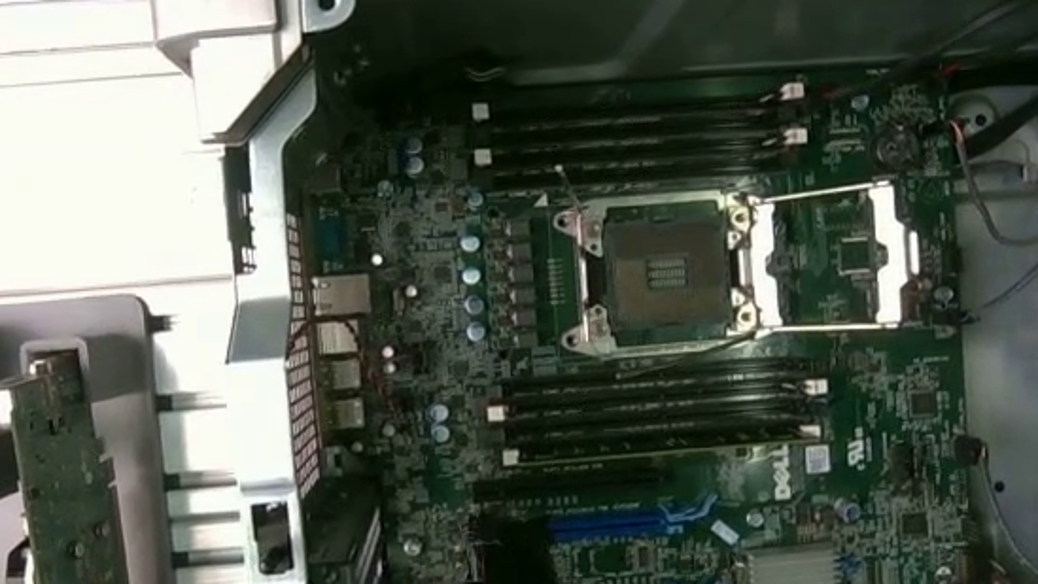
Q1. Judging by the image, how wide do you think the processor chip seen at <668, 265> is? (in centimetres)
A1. 5.7cm

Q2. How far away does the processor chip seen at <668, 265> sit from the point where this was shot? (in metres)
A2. 0.350m

